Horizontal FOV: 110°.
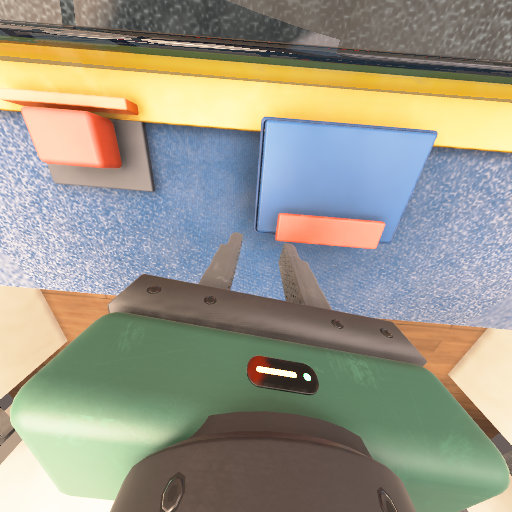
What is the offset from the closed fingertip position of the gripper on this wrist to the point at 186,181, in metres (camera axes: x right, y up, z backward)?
(-0.096, 0.090, -0.049)

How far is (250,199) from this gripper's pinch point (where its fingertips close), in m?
0.089

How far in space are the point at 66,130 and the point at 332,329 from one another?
28.6 cm

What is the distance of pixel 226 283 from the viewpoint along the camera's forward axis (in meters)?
0.098

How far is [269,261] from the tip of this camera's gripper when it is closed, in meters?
0.096

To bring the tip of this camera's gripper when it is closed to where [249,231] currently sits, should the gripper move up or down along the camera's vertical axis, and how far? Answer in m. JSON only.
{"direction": "up", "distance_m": 0.028}

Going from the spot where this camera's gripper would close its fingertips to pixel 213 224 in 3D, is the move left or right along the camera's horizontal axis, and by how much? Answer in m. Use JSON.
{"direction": "left", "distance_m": 0.066}

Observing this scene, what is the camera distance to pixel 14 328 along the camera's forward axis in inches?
44.53

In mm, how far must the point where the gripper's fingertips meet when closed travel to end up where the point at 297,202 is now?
61

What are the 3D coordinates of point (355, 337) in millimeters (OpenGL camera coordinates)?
(37, -30, -66)

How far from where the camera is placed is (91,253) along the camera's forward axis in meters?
0.286

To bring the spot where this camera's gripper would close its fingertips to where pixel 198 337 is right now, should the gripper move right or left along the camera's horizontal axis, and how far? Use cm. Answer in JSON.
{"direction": "left", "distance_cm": 2.2}

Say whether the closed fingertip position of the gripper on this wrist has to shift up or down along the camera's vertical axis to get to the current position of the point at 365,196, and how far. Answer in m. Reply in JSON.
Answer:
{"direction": "up", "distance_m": 0.053}

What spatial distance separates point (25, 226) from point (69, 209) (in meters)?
0.085

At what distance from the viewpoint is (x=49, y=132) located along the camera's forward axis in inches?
7.06

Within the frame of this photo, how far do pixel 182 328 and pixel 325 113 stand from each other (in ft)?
0.784

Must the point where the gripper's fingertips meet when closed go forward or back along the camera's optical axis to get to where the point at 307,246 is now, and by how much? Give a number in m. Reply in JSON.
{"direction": "forward", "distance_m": 0.081}

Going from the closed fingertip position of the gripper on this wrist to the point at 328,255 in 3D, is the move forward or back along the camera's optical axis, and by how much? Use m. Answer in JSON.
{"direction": "forward", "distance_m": 0.085}

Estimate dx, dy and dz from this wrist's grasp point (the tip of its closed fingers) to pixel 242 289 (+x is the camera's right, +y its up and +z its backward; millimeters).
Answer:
(-28, -64, -118)

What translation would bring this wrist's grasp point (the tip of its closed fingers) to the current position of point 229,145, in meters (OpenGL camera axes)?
(-0.037, 0.125, -0.030)
